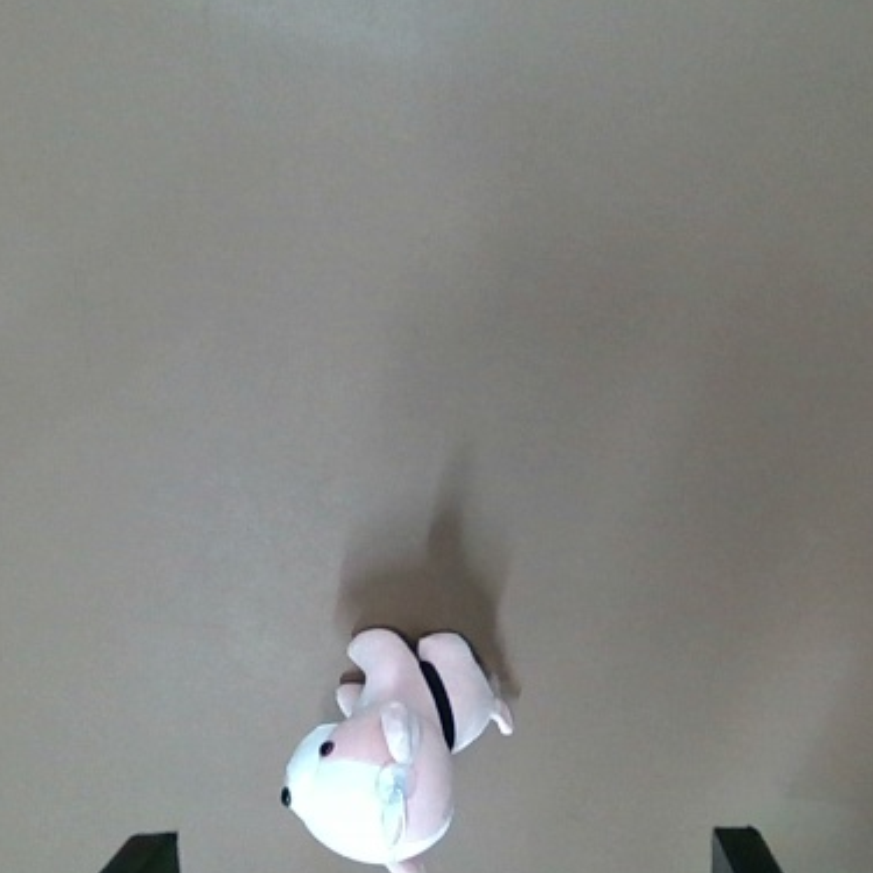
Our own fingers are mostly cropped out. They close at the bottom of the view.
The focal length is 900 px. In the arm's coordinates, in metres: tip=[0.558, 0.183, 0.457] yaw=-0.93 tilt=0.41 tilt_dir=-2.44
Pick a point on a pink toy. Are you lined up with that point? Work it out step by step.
Pink toy: pixel (373, 774)
Where the gripper would land: (459, 239)
Offset right in the picture ≈ -0.065 m
Offset up in the picture ≈ -0.300 m
Picture right, in the arm's axes = (cos(yaw), sin(yaw)) = (cos(-0.93), sin(-0.93)) = (0.598, -0.802)
Picture up, in the arm's axes = (-sin(yaw), cos(yaw)) = (0.802, 0.598)
Move = offset right × picture right + offset up × picture up = -0.065 × (0.598, -0.802) + (-0.300) × (0.802, 0.598) = (-0.279, -0.127) m
Target = tip + move = (0.558, 0.183) + (-0.279, -0.127) = (0.279, 0.056) m
Distance to move = √((-0.279)² + (-0.127)²) = 0.307 m
Lined up (within 0.02 m)? 0.307 ≥ 0.02, so no
